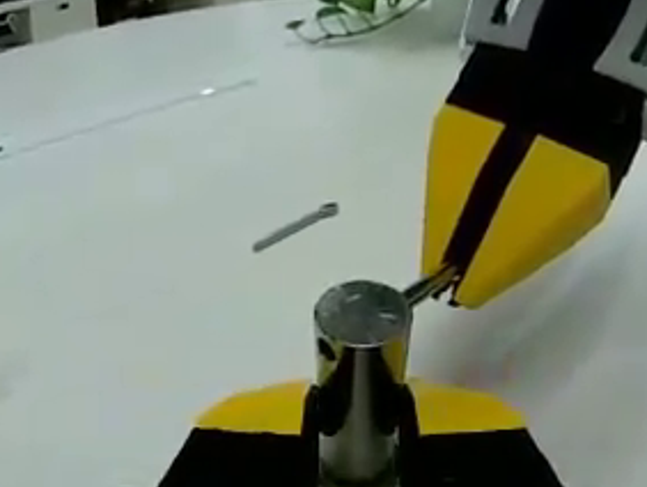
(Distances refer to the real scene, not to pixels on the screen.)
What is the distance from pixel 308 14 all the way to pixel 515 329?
834mm

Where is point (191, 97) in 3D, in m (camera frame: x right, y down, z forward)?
(-0.122, -0.130, 0.418)

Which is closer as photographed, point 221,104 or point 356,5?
point 221,104

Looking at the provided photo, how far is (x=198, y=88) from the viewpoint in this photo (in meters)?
0.44

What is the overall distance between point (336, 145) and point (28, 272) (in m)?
0.21

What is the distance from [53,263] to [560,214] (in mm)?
216

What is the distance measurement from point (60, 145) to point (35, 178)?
0.06 m

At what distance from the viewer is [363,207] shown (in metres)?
0.26

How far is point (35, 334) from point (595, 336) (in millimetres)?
222

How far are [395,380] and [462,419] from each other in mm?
19

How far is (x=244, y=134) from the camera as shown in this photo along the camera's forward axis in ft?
1.12

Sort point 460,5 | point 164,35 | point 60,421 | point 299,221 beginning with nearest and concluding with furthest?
point 60,421 < point 299,221 < point 460,5 < point 164,35

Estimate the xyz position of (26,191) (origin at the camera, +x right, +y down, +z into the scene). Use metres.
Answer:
(-0.192, -0.026, 0.271)

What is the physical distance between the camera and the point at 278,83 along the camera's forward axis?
447mm

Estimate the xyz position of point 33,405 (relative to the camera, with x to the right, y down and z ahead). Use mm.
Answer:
(-102, 61, 143)

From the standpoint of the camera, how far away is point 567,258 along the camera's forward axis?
212mm

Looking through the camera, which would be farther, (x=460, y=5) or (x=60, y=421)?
(x=460, y=5)

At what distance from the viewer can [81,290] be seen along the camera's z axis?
196mm

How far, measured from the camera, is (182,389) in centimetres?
15.6

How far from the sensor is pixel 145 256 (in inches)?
8.59

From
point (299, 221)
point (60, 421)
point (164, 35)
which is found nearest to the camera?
point (60, 421)

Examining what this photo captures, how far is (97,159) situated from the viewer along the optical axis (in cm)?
30.9

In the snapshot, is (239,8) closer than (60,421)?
No
